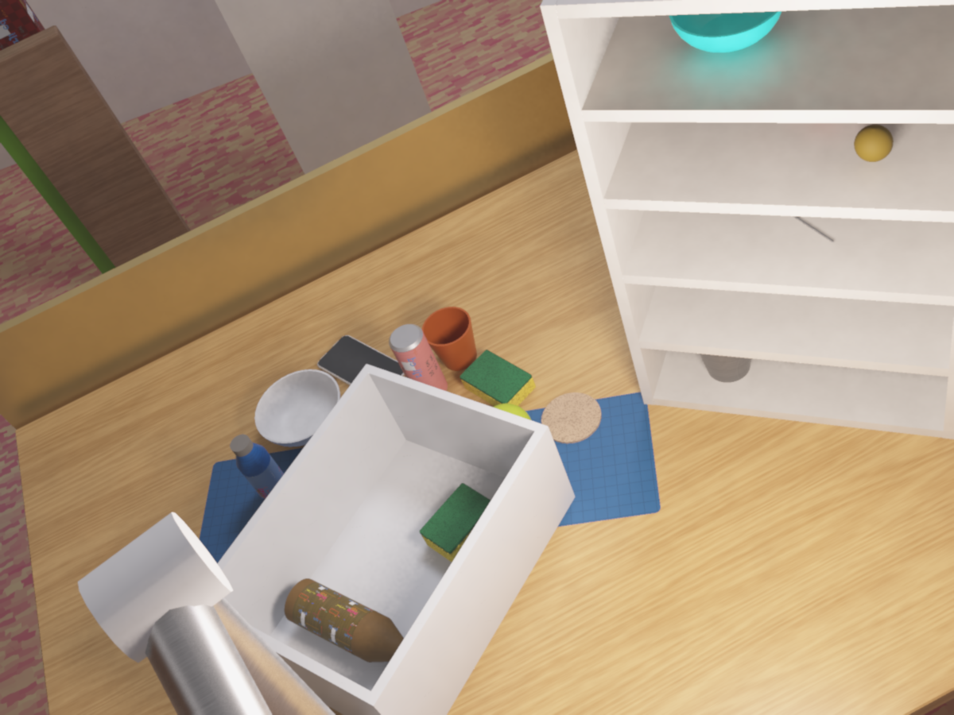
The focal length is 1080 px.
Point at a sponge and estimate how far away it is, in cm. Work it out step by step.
Position in the image: (454, 521)
Edges: (434, 549), (472, 488)
Apparent size = sqrt((472 - 434)^2 + (549 - 488)^2) = 72 px
Real size: about 10.0 cm
Distance = focal length * real size / apparent size = 1080 * 10.0 / 72 = 150.0 cm
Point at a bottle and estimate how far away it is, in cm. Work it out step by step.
Position in the image: (343, 621)
Edges: (332, 642), (354, 600)
Apparent size = sqrt((354 - 332)^2 + (642 - 600)^2) = 47 px
Real size: about 6.0 cm
Distance = focal length * real size / apparent size = 1080 * 6.0 / 47 = 137.9 cm
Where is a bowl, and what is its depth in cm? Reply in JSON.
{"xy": [296, 407], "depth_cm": 172.8}
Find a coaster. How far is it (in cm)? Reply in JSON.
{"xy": [572, 417], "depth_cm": 156.9}
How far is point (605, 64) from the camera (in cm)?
119.0
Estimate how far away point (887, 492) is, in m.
1.367
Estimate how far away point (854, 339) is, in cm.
134.8
